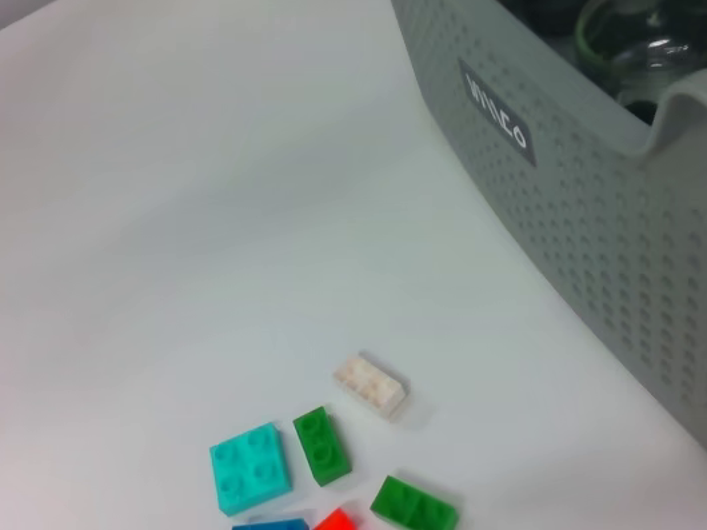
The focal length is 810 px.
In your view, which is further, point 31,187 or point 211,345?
point 31,187

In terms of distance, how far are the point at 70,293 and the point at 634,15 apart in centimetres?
34.7

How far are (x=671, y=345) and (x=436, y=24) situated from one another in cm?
15.8

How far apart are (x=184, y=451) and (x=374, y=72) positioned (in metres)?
0.258

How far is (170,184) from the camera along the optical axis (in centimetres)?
50.2

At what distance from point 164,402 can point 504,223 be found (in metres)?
0.190

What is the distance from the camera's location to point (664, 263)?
0.242 meters

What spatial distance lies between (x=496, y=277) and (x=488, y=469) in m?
0.096

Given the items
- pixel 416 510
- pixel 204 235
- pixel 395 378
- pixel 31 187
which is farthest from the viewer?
pixel 31 187

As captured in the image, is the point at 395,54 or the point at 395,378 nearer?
the point at 395,378

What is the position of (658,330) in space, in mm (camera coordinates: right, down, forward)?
(103, 22, 275)

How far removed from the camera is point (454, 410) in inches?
13.95

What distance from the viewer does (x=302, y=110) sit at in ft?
1.660

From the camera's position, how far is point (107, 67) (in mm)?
600

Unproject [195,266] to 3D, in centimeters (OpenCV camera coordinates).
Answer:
(-8.9, 0.1, 45.4)

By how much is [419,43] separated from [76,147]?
0.277 meters

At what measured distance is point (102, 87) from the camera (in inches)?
23.16

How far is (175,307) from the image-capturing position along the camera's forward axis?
1.443 ft

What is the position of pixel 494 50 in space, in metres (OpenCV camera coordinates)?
(0.048, -0.073, 0.275)

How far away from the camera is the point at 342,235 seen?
0.434m

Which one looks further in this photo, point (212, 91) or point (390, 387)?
point (212, 91)

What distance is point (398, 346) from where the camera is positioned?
0.383 metres

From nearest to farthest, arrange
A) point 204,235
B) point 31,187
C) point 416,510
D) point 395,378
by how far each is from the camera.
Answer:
point 416,510 < point 395,378 < point 204,235 < point 31,187
